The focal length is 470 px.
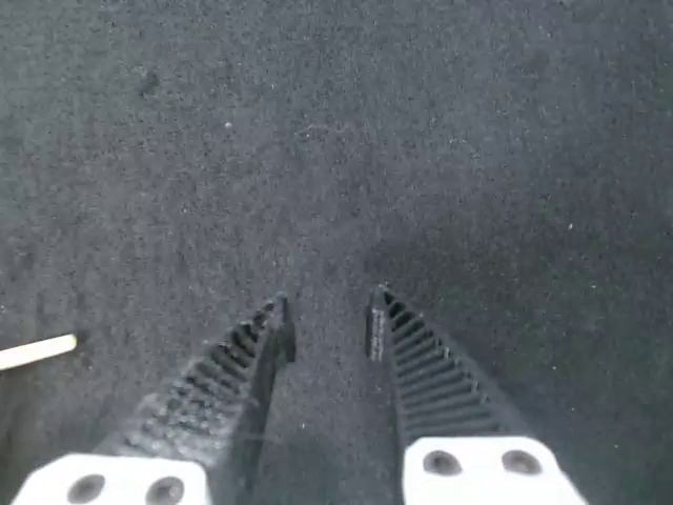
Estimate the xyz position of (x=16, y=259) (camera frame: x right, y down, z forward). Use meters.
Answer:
(-0.116, 0.002, 0.167)

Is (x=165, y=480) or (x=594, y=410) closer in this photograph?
(x=165, y=480)

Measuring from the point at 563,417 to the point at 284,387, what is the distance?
0.308 feet

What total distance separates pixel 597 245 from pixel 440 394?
0.332 ft

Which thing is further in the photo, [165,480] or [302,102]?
[302,102]

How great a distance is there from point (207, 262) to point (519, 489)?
124 mm

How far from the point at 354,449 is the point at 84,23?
7.06 inches

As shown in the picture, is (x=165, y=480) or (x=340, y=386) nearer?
(x=165, y=480)

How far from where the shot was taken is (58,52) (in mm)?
173

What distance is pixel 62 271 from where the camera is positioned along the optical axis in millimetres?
166

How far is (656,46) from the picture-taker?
16.8 centimetres

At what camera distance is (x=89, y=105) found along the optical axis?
170mm

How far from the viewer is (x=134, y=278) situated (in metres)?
0.165

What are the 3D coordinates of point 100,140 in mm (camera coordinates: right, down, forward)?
(-88, -40, 169)

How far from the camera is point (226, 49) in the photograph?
0.171 meters

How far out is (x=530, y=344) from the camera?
6.33 inches

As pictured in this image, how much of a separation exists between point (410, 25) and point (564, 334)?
12.0 centimetres

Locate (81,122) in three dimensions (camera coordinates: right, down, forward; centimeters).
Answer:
(-9.5, -4.6, 17.0)

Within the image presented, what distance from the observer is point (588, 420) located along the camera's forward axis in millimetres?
159

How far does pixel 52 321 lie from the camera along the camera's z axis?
165mm

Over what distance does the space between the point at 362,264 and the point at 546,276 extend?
0.063 m
